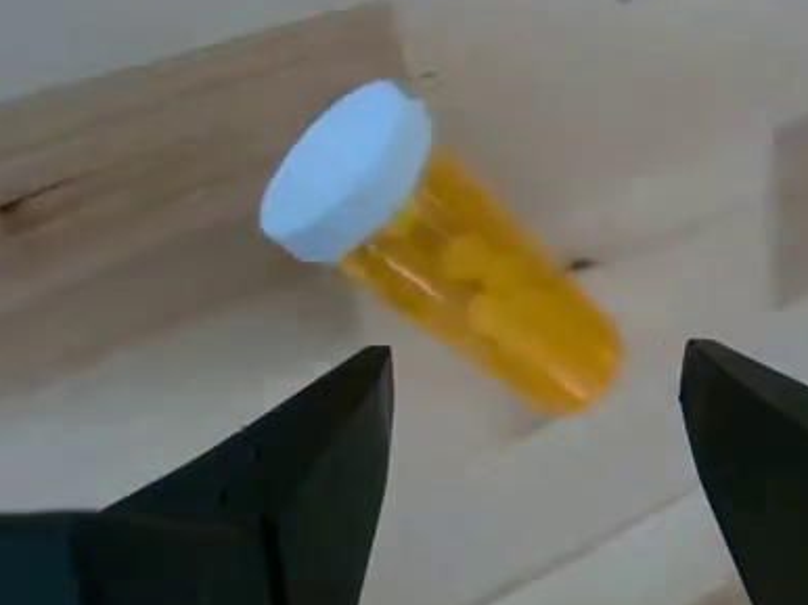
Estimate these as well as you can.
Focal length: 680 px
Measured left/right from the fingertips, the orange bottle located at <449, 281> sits 0.014 metres left.
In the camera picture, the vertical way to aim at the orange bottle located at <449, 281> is up.
